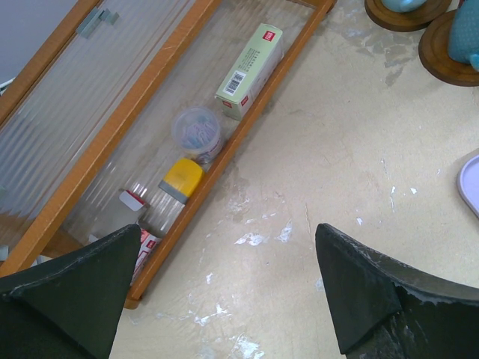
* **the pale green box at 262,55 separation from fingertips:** 28cm.
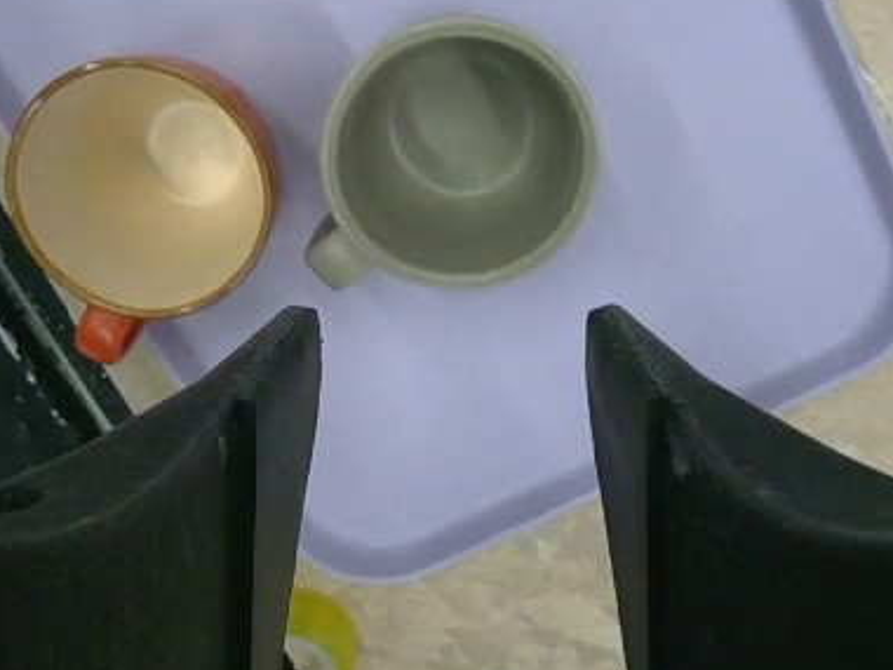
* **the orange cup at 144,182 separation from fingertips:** 15cm.
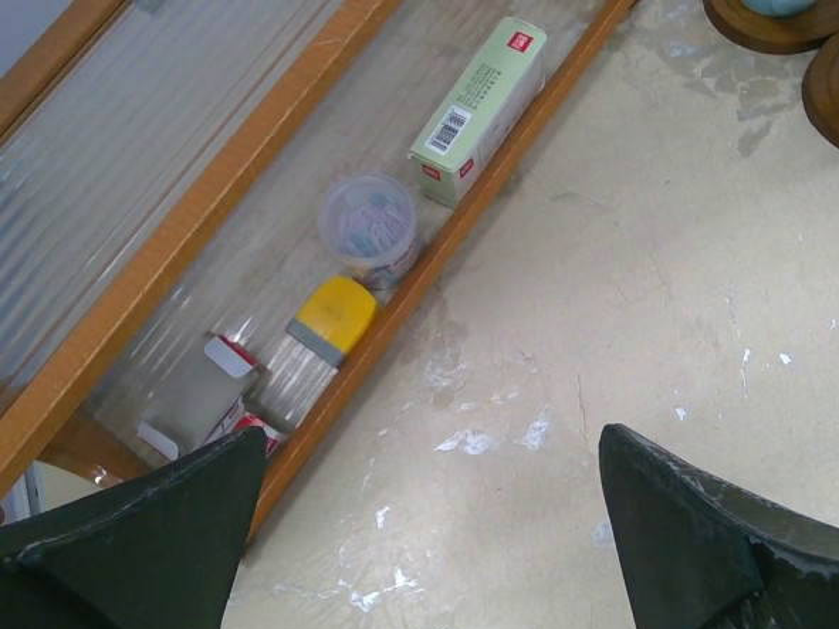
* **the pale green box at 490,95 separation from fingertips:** 27cm.
